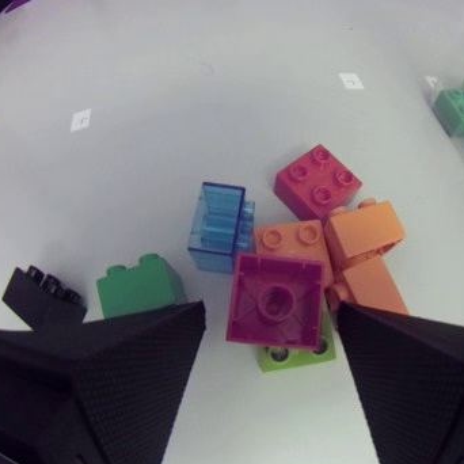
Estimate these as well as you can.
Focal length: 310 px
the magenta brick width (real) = 0.031 metres
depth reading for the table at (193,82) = 0.195 metres
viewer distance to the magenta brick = 0.109 metres
